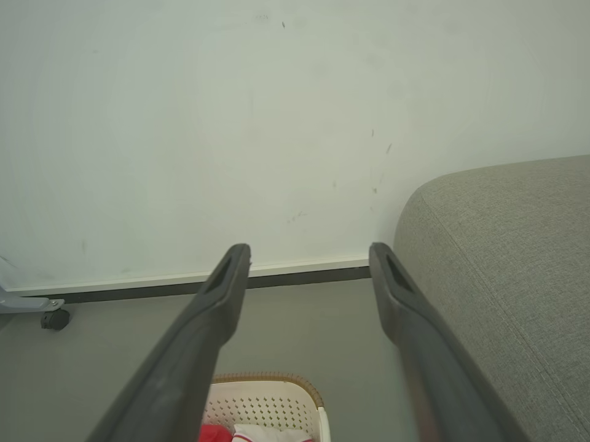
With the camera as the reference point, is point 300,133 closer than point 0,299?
Yes

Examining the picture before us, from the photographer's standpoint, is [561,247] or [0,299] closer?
[561,247]

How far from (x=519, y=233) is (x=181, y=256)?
2.400 ft

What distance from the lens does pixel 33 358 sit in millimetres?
726

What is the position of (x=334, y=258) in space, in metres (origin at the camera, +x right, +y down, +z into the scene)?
(0.102, 0.098, 0.759)

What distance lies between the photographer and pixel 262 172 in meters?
0.67

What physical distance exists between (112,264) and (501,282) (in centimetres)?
88.4

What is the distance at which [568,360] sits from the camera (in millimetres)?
198

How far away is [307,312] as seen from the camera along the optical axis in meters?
0.71

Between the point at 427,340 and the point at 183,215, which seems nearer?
the point at 427,340

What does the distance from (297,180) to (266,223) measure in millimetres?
135

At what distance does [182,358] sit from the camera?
70mm

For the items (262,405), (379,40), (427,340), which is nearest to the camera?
(427,340)

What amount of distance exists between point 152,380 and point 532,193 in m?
0.46

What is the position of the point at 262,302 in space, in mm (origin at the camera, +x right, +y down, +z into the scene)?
(-84, 214, 771)

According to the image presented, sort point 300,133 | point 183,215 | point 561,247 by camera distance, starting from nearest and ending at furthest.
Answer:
point 561,247
point 300,133
point 183,215

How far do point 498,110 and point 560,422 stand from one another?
22.39 inches

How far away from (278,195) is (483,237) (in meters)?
0.45

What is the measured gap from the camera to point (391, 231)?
0.71 m

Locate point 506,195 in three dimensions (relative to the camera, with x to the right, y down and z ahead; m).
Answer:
(0.288, -0.036, 0.381)

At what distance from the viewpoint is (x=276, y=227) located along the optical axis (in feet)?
2.39

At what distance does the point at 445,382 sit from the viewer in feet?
0.19

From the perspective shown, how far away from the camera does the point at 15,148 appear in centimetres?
68.6
